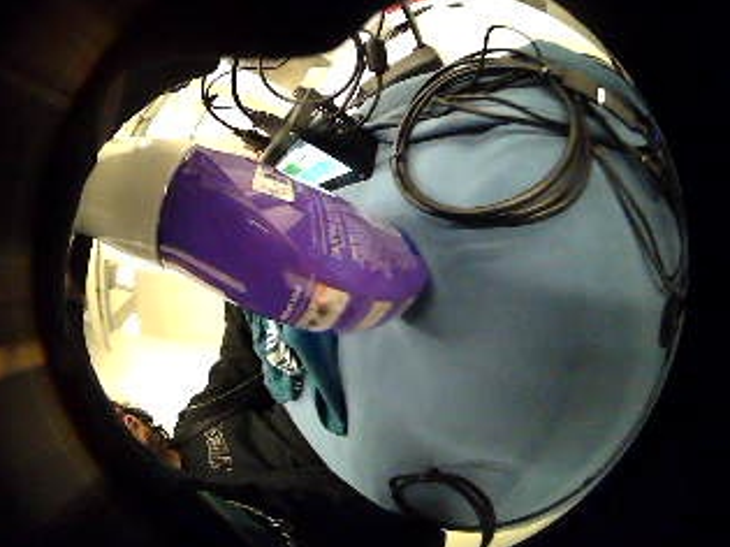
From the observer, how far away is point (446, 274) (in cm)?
10.7

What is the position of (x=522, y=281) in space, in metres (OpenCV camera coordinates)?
(0.085, 0.006, 0.073)

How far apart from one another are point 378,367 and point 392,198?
0.150 metres

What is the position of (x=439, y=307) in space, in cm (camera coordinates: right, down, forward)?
(4.8, 2.2, 10.8)

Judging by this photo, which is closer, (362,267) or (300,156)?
(362,267)

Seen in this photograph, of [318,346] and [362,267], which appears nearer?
[362,267]

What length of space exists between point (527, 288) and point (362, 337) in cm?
13.2

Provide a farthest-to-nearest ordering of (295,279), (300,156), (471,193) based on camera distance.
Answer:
(300,156)
(471,193)
(295,279)

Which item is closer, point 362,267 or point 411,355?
point 362,267

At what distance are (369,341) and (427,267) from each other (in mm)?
82

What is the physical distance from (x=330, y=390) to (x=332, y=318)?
0.401 ft

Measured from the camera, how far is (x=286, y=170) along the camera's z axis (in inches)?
7.01

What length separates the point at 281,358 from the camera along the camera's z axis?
0.600 ft

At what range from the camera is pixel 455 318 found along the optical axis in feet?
0.327

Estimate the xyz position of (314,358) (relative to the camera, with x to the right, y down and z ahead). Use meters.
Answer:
(-0.049, 0.081, 0.155)

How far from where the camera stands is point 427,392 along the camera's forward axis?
0.105m

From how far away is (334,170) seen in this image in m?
0.170

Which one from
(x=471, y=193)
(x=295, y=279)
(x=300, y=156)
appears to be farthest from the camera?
(x=300, y=156)

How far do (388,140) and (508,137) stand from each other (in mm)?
122

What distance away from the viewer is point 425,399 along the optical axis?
105 millimetres

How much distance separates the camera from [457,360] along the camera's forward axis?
9.5 centimetres

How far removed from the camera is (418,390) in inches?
4.35

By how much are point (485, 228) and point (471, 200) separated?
0.020m
